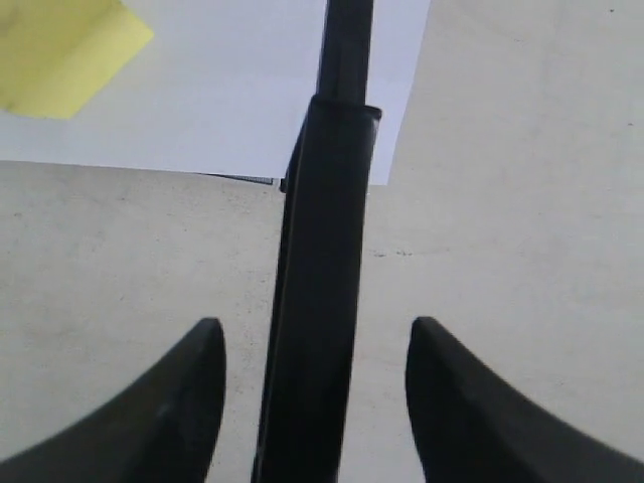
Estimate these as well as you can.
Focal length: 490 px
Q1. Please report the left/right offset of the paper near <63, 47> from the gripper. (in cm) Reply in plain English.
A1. To line the gripper up with the paper near <63, 47>, it needs to move 9.4 centimeters to the left.

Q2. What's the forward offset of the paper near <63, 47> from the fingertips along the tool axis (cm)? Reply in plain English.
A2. Projected onto the approach axis, the distance from the fingertips to the paper near <63, 47> comes to 9.6 centimeters.

